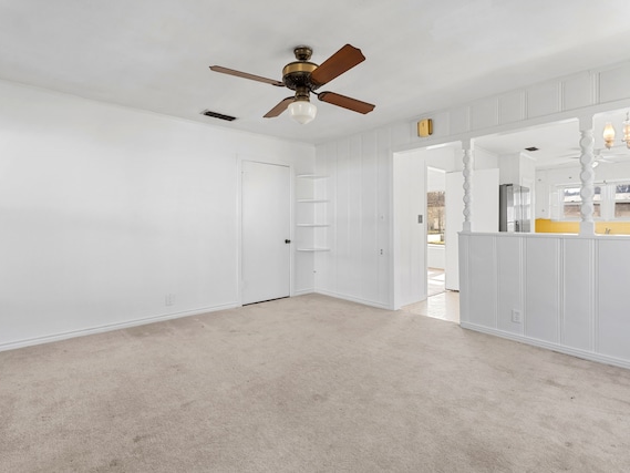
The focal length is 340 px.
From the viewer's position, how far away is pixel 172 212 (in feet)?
14.4

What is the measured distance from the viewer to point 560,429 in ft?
6.56

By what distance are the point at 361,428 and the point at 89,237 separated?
3.47 meters

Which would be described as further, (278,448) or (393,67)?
(393,67)

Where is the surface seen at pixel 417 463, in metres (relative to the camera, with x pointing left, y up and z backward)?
(-0.53, -1.17, -1.74)

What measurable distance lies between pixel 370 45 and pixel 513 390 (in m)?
2.79

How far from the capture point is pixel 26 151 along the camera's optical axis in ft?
11.2

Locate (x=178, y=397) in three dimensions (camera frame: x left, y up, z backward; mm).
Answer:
(970, -1145, -2442)

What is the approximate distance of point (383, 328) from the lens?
12.9 ft

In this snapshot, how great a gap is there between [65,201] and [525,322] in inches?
195

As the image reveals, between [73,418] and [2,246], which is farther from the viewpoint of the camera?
[2,246]

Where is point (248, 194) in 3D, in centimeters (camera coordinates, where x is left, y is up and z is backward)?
(99, 63, -512)

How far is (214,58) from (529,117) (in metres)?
3.04

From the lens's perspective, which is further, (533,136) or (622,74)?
(533,136)

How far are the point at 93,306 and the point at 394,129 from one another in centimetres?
429

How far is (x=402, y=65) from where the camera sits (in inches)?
117

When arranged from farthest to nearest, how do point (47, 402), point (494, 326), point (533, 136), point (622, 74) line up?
point (533, 136) → point (494, 326) → point (622, 74) → point (47, 402)

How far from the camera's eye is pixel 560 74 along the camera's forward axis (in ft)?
10.2

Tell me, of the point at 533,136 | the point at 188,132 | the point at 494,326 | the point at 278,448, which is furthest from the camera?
the point at 533,136

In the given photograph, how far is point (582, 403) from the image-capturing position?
2272mm

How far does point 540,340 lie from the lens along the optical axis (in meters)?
3.32

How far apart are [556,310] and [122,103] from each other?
5065mm

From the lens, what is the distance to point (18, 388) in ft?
8.48
